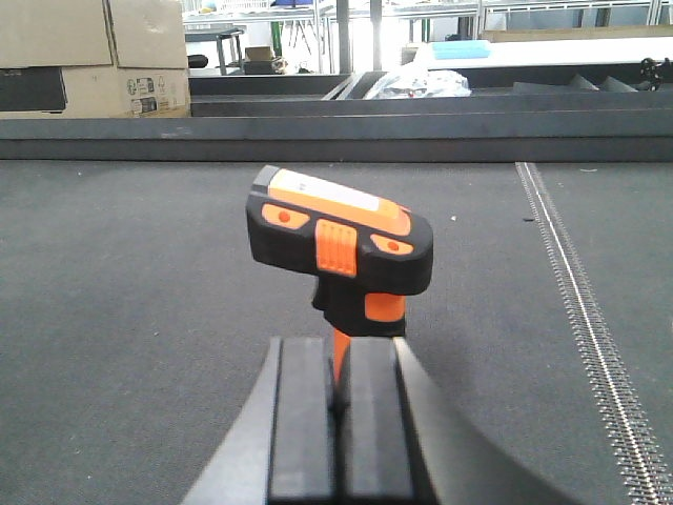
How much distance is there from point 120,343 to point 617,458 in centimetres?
39.6

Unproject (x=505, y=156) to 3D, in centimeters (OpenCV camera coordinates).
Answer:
(26.0, -12.5, 81.7)

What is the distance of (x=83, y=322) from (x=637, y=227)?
59.8 cm

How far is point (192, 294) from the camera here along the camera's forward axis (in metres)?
0.532

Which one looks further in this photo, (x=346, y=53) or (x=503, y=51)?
(x=503, y=51)

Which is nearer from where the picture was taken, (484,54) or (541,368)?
(541,368)

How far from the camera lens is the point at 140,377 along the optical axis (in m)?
0.425

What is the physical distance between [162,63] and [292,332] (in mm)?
793

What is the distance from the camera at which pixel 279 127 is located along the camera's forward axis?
86.9 centimetres

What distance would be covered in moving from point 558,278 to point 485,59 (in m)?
1.660

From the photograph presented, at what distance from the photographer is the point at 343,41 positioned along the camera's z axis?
1842 mm

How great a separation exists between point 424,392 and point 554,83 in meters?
1.791

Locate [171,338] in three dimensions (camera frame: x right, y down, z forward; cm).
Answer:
(-14.9, 9.1, 46.8)

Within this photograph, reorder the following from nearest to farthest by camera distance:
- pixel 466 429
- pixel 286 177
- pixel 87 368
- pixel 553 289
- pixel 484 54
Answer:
1. pixel 466 429
2. pixel 286 177
3. pixel 87 368
4. pixel 553 289
5. pixel 484 54

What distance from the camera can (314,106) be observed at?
1.100m

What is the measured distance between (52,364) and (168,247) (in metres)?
0.210

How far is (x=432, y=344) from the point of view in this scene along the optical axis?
1.447 ft

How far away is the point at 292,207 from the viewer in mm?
274

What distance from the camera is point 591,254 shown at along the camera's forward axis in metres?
0.554

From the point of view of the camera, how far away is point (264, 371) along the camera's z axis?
0.104 metres

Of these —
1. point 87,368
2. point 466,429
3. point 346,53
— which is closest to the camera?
point 466,429

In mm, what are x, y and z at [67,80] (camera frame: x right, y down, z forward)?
(-478, -275, 927)
